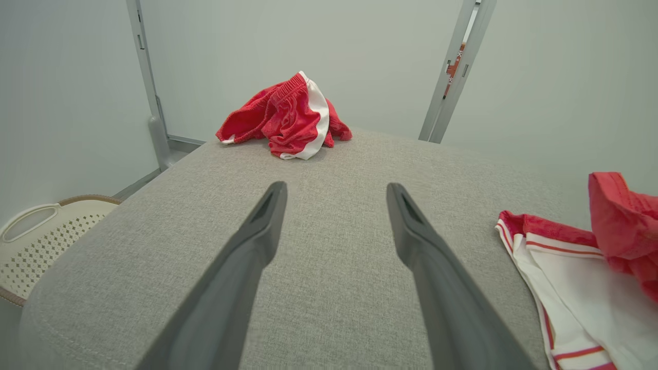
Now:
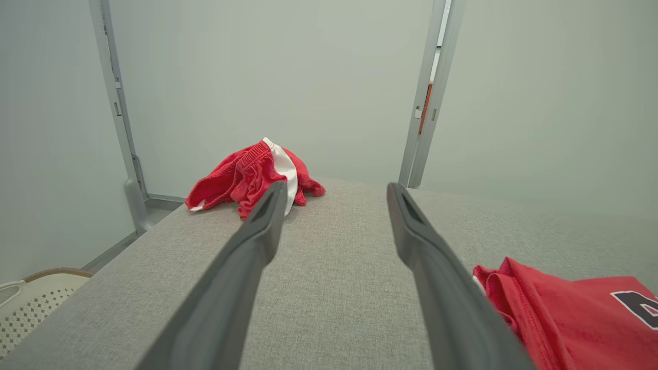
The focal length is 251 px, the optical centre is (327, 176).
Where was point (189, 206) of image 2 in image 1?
[221, 139]
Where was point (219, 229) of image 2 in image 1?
[251, 161]
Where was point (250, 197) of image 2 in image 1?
[283, 131]
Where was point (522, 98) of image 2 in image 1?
[562, 59]
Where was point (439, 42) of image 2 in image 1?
out of view
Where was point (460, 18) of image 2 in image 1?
out of view
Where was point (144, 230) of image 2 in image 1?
[166, 167]
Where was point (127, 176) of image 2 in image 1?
[150, 113]
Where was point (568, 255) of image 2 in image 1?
[589, 214]
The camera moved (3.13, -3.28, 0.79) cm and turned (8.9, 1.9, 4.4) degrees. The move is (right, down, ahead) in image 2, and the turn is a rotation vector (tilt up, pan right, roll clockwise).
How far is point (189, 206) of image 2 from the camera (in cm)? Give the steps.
In image 1: (221, 139)
Lens distortion: small
Without the rotation = (221, 139) rotated by (-8.9, -1.9, -4.4) degrees = (211, 187)
Parallax in x = 211 − 189 = 22 px
Pixels from centre = 211 − 327 = -116 px
Depth = (focal length × move right − pixels from centre × move ahead) / parallax = (251 × 3.13 − (-116) × 0.79) / 22 = (785.63 − (-91.64)) / 22 = 877.27 / 22 = 39.9 cm
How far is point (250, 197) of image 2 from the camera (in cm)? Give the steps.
In image 1: (283, 131)
Lens distortion: small
Without the rotation = (283, 131) rotated by (-8.9, -1.9, -4.4) degrees = (273, 174)
Parallax in x = 273 − 250 = 23 px
Pixels from centre = 273 − 327 = -54 px
Depth = (focal length × move right − pixels from centre × move ahead) / parallax = (251 × 3.13 − (-54) × 0.79) / 23 = (785.63 − (-42.66)) / 23 = 828.29 / 23 = 36.0 cm
